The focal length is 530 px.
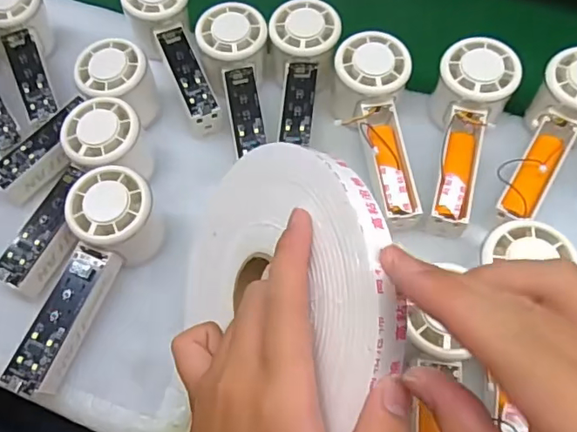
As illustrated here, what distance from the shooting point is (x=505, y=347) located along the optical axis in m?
0.150

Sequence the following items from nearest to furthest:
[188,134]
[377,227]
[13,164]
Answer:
[377,227] → [13,164] → [188,134]

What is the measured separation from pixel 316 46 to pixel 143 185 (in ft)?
0.592

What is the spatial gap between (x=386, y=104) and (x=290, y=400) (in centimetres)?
27.4

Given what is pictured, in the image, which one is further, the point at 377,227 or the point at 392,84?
the point at 392,84

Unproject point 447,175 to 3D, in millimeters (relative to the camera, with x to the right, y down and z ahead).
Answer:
(115, -30, 391)

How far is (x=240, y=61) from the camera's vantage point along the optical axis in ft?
1.385

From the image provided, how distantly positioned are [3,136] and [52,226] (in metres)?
0.100

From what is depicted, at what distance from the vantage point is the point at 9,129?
1.329 feet

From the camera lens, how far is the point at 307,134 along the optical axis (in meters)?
0.402

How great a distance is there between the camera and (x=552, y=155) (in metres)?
0.394

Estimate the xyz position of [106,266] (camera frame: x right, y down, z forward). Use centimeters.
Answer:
(-12.5, 3.5, 35.5)

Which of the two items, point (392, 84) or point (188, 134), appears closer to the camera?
point (392, 84)

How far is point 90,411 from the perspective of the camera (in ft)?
1.104

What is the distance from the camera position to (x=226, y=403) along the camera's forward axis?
0.214 meters

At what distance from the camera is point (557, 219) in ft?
1.384

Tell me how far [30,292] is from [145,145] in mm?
145

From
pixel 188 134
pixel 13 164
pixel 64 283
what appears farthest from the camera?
pixel 188 134

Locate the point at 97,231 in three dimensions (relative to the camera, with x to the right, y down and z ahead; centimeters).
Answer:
(-12.7, 1.0, 34.1)

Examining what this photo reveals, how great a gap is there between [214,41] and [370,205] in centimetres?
26.1

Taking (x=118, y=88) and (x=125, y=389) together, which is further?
(x=118, y=88)

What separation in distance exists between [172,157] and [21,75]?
5.64 inches

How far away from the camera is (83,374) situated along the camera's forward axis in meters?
0.343
